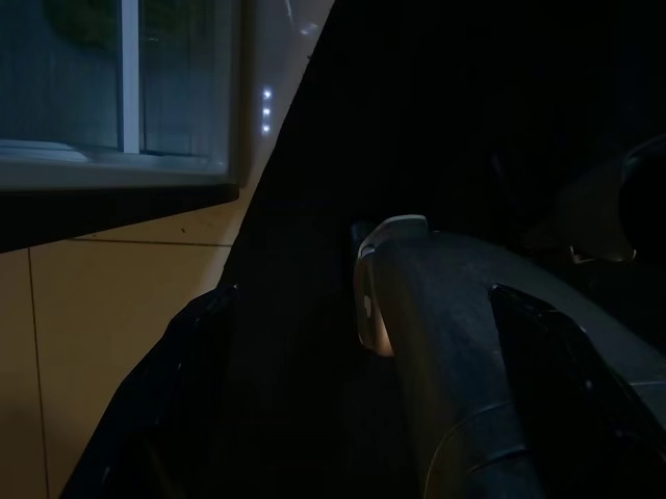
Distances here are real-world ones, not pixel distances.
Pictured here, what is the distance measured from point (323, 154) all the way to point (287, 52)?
0.471ft

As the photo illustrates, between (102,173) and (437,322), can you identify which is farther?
(102,173)

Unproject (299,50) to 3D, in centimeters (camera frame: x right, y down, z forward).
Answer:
(-4.3, -27.1, 56.2)

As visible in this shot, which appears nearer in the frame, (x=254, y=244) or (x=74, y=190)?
(x=74, y=190)

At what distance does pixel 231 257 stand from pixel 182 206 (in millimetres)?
242

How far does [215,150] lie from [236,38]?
0.147m

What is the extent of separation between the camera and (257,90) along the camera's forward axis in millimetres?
568

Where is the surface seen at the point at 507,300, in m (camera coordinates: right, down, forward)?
(0.043, 0.012, 0.101)

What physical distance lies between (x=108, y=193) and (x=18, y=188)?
0.226ft

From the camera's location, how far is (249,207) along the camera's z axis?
59.3cm

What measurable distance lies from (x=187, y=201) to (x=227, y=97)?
0.190m

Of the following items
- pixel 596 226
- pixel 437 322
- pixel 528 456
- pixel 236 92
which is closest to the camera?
pixel 528 456

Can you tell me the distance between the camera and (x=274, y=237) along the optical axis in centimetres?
60.3

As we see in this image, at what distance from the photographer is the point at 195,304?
95 mm

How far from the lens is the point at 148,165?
31.7 cm

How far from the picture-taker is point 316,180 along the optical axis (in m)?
0.587

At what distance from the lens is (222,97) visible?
1.647 ft

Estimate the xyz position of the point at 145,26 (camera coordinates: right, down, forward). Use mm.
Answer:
(-139, -168, 310)

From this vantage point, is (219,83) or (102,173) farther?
(219,83)

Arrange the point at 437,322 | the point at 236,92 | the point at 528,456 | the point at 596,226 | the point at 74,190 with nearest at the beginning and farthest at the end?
the point at 528,456 → the point at 437,322 → the point at 74,190 → the point at 596,226 → the point at 236,92

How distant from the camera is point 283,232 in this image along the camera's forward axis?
602 millimetres

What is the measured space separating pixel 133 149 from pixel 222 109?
0.685 feet

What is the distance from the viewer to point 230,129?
518mm
